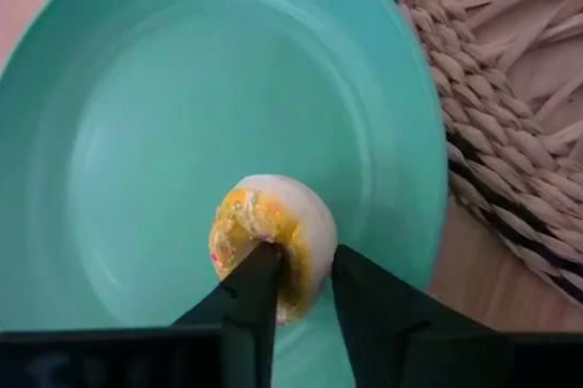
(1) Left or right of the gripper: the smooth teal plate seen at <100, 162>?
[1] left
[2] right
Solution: [1] left
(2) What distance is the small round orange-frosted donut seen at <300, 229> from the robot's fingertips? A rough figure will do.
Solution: 2 centimeters.
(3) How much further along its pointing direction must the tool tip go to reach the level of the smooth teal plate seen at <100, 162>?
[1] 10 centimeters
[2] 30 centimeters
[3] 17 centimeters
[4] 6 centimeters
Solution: [4] 6 centimeters
